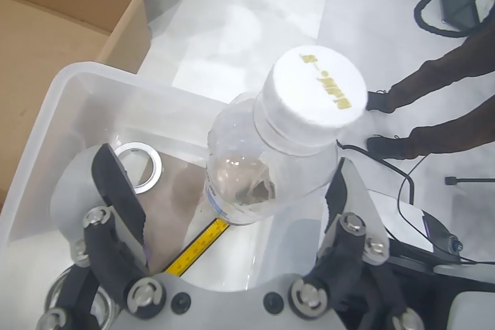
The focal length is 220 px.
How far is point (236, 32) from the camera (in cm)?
28.0
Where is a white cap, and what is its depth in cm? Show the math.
Pixel: (314, 92)
Opposite edges: (273, 66), (339, 132)
Apparent span = √((339 − 273)² + (132 − 66)²) = 93 px
Actual span ≈ 3.1 cm
Distance = focal length × actual span / apparent span = 220 × 3.1 / 93 = 7.3 cm
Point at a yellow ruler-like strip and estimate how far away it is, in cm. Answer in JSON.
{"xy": [187, 258], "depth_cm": 20.6}
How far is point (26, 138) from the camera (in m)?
0.202
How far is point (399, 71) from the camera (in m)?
1.258
